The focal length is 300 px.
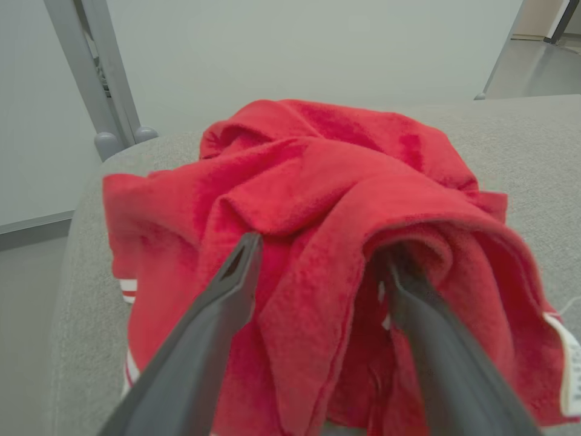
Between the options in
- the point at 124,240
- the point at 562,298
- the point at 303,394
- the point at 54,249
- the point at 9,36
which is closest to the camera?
the point at 303,394

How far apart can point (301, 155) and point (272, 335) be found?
0.249 feet

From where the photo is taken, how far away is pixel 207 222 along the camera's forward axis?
0.12 m

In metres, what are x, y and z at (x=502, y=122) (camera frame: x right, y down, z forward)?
(0.303, -0.137, 0.403)

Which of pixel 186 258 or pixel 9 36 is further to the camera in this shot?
pixel 9 36

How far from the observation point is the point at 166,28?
507 mm

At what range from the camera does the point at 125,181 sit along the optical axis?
0.13m

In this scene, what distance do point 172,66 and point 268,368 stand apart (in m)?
0.58

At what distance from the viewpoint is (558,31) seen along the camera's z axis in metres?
2.74

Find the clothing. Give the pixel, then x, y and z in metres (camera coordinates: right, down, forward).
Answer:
(315,182), at (0.010, -0.014, 0.115)

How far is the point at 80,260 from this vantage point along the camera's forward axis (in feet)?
0.80

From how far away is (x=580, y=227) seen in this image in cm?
24.6

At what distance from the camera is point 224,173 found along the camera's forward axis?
0.414ft

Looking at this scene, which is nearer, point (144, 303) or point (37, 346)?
point (144, 303)

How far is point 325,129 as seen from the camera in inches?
6.71

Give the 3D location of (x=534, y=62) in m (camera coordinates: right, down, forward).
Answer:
(2.108, -1.353, 2.383)

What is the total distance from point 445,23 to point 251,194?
838mm

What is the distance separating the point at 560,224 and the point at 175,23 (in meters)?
0.61
